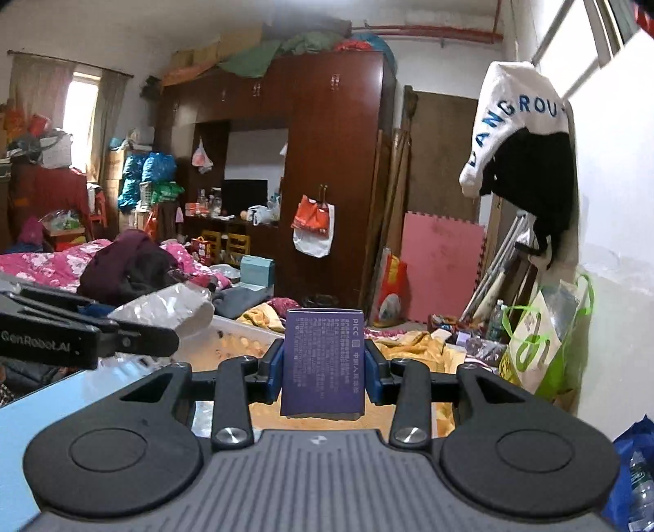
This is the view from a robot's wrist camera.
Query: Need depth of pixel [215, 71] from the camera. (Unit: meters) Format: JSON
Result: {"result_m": 2.53}
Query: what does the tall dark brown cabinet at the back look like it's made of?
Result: Wood or wood-look panels
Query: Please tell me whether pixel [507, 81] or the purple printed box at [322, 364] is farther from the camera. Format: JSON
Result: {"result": "pixel [507, 81]"}
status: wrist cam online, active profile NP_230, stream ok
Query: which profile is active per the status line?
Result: NP_230
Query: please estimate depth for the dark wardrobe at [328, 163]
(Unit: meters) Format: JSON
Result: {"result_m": 2.29}
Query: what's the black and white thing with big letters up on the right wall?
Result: It's a piece of clothing, like a hoodie or jacket, hanging up.
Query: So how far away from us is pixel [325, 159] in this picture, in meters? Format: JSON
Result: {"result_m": 2.29}
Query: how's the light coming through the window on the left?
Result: Bright, washed-out daylight
